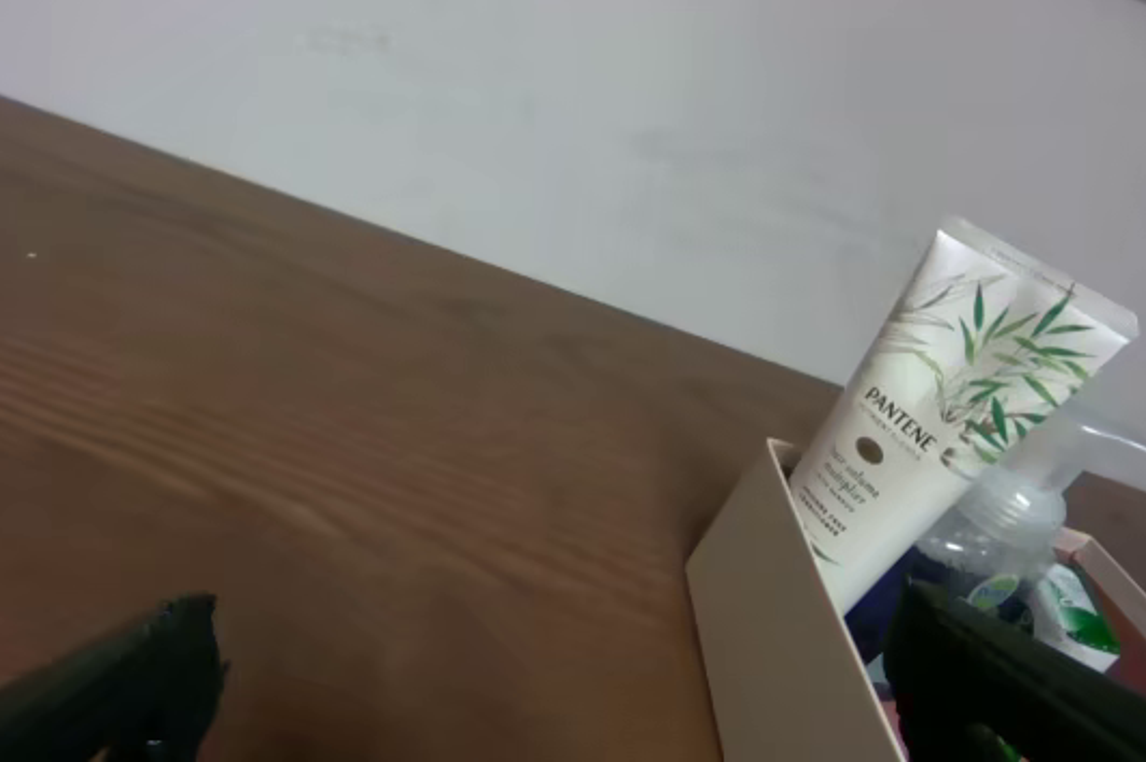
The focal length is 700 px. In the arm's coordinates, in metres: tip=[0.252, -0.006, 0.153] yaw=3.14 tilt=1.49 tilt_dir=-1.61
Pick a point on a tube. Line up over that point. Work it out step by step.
Tube: pixel (933, 390)
Going straight down, the gripper lands: below the image
Offset right in the image ≈ 0.155 m
Offset up in the image ≈ 0.148 m
Image right, in the arm's axes = (cos(yaw), sin(yaw)) = (cos(3.14), sin(3.14)) = (-1.000, 0.002)
Image up, in the arm's axes = (-sin(yaw), cos(yaw)) = (-0.002, -1.000)
Move = offset right × image right + offset up × image up = 0.155 × (-1.000, 0.002) + 0.148 × (-0.002, -1.000) = (-0.155, -0.148) m
Target = tip + move = (0.252, -0.006) + (-0.155, -0.148) = (0.097, -0.154) m
Distance to move = √((-0.155)² + (-0.148)²) = 0.214 m
Lined up before moving (within 0.02 m)? 0.214 ≥ 0.02, so no
